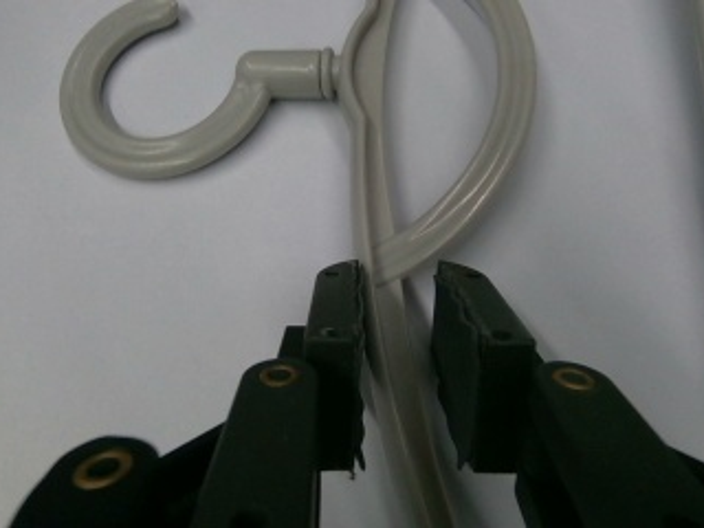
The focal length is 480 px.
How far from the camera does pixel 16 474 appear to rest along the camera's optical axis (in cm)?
11.3

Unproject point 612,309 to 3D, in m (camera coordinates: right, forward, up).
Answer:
(0.065, 0.118, -0.011)

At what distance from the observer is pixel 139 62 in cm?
15.5

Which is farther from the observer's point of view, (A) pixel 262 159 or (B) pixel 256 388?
(A) pixel 262 159

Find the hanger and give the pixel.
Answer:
(157, 155)

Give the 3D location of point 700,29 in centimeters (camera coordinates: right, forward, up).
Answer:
(10.5, 14.3, 7.1)

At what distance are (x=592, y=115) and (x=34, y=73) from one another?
17.7 centimetres

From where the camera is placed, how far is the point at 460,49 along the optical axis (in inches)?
5.85

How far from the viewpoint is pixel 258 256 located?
0.423 feet

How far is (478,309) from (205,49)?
0.129 meters

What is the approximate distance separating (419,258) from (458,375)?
1.07 inches

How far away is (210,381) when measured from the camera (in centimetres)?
11.8

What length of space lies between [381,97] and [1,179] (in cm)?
11.7

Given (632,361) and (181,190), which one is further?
(181,190)

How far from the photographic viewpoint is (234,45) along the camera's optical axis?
0.155 m

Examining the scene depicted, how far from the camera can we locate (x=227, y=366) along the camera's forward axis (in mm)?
119

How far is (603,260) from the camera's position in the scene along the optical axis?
0.123 metres
